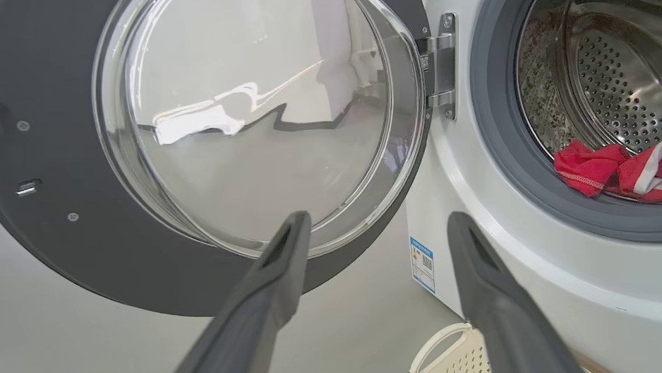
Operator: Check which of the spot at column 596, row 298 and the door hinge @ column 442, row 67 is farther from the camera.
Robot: the door hinge @ column 442, row 67
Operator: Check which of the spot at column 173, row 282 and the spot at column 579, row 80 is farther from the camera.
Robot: the spot at column 579, row 80
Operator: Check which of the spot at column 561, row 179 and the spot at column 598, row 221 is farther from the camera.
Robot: the spot at column 561, row 179
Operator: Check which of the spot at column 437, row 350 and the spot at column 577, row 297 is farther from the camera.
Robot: the spot at column 437, row 350
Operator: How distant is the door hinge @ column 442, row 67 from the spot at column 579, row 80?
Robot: 34.7 cm
